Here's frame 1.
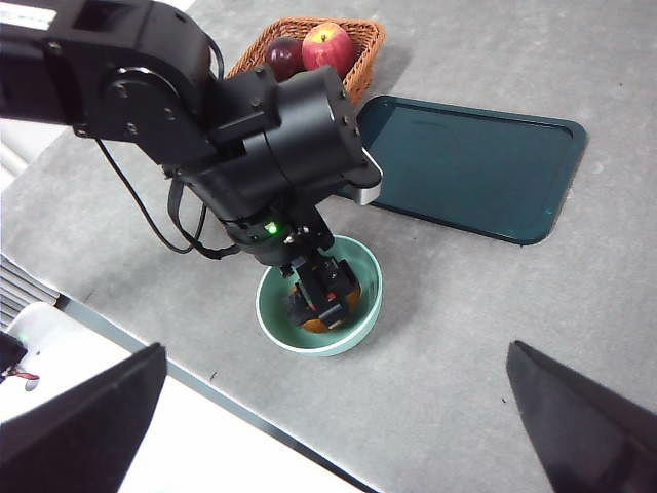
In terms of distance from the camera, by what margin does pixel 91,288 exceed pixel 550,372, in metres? around 0.475 m
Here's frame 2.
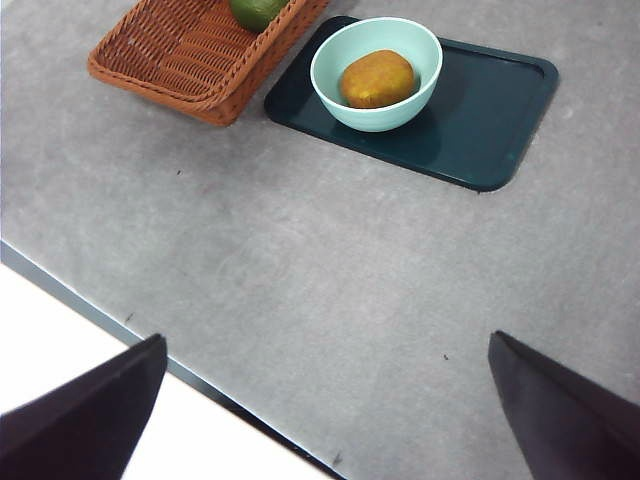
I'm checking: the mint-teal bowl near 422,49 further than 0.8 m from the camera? nope
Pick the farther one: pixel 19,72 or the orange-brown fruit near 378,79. pixel 19,72
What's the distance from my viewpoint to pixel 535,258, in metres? around 0.360 m
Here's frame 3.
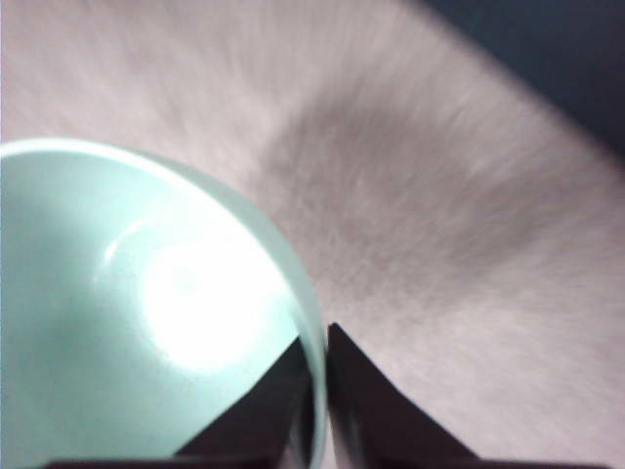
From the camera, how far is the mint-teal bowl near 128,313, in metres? around 0.162 m
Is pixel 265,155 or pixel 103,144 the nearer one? pixel 103,144
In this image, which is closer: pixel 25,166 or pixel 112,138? pixel 25,166
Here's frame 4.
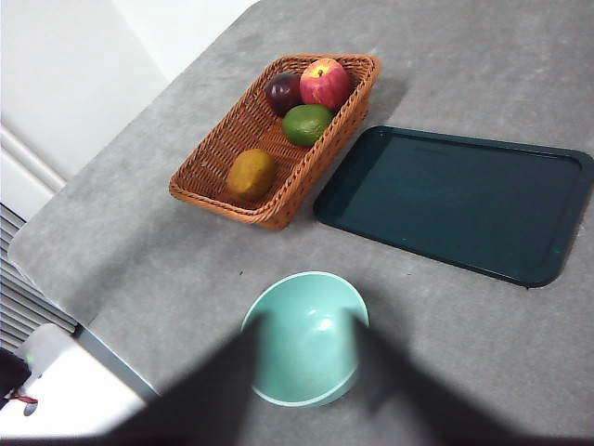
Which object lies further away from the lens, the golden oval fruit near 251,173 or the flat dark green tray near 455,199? the golden oval fruit
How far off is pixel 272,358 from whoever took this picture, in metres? around 0.385 m
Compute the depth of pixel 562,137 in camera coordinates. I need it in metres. around 0.450 m
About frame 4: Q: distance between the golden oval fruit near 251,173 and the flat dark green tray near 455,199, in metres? around 0.245 m
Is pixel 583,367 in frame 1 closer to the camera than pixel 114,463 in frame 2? nope
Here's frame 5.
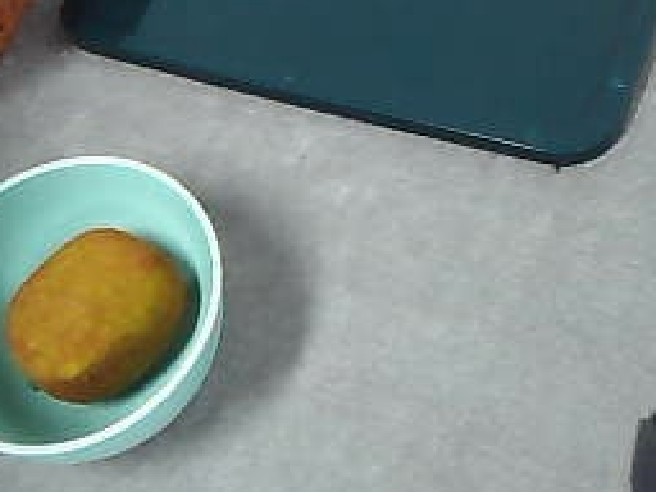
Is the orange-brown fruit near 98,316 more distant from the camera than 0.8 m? nope
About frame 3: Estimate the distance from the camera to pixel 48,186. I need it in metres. around 0.121 m
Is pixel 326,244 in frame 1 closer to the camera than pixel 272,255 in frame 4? yep
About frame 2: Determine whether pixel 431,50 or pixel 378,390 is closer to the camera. pixel 378,390
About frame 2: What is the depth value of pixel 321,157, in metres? around 0.449 m
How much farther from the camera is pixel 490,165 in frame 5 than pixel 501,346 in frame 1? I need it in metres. 0.073 m
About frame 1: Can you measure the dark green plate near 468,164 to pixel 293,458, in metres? around 0.349 m
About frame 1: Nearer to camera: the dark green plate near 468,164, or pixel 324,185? pixel 324,185
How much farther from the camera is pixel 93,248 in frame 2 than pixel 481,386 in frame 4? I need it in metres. 0.111 m
